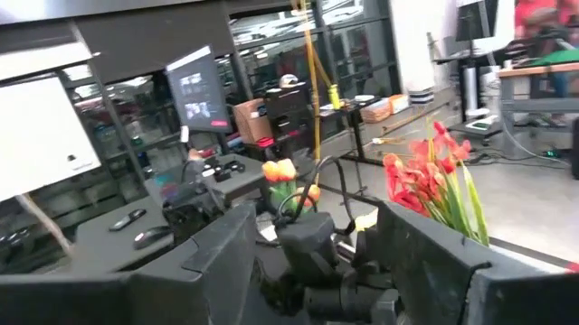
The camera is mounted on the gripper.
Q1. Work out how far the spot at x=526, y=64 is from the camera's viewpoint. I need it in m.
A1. ~2.52 meters

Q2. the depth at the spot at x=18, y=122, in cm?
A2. ~242 centimeters

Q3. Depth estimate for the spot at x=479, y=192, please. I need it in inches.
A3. ~95 inches

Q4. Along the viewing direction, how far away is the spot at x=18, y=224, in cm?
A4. ~275 centimeters

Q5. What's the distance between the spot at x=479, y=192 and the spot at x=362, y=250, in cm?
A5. ~256 centimeters

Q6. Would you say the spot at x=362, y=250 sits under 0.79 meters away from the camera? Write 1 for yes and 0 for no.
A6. 1

